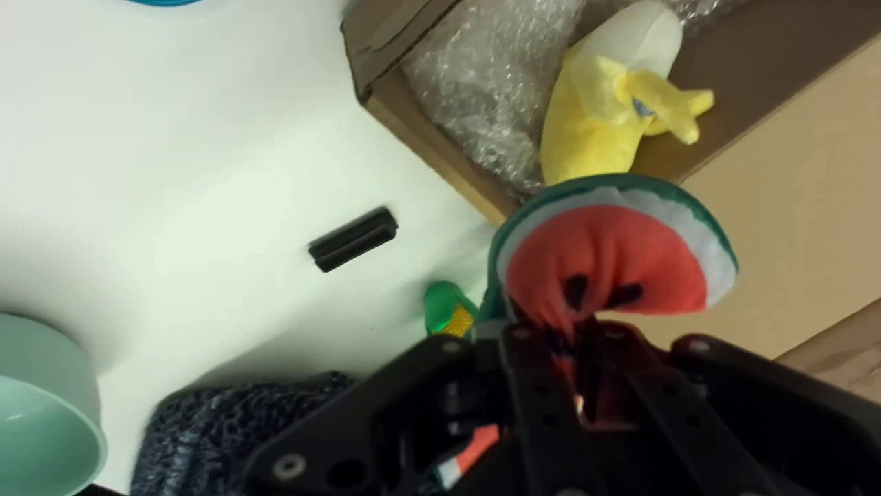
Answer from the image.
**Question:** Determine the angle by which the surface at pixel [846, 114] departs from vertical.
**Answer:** 84 deg

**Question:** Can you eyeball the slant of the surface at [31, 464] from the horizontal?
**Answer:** 70 deg

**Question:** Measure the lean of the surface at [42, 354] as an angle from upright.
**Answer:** 22 deg

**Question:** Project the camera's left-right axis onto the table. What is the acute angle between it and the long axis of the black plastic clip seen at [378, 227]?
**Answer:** 24 deg

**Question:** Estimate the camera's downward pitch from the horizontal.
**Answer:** 50 deg

